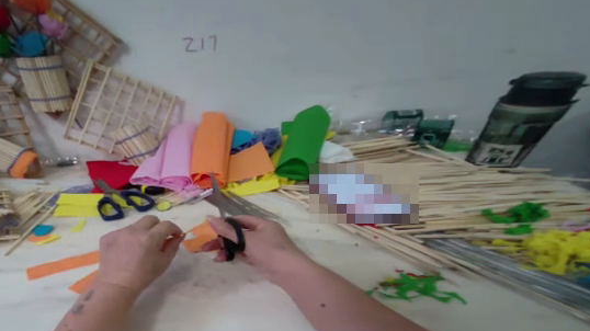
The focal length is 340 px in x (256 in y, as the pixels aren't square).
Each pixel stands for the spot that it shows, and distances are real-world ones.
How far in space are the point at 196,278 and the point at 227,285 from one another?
38mm

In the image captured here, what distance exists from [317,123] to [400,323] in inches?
21.56

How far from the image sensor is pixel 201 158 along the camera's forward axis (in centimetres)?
62.2

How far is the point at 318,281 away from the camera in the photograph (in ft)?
1.009

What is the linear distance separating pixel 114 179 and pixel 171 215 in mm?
189

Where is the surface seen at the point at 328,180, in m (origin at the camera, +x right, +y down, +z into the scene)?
(0.049, 0.031, 0.607)

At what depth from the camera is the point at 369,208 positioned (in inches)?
21.09

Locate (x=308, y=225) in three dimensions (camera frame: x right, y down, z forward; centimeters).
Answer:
(2.2, 10.6, 50.6)

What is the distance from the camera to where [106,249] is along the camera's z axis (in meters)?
0.288

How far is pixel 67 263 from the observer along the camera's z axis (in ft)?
1.189

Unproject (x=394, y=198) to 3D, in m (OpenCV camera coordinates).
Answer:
(0.127, 0.063, 0.542)

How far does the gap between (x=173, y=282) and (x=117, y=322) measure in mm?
119

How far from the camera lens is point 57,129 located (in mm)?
660

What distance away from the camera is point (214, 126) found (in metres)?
0.718

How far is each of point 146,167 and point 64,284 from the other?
1.077 ft

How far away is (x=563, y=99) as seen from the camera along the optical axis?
653 mm

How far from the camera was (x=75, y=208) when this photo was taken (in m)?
0.497

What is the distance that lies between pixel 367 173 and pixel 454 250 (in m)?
0.182
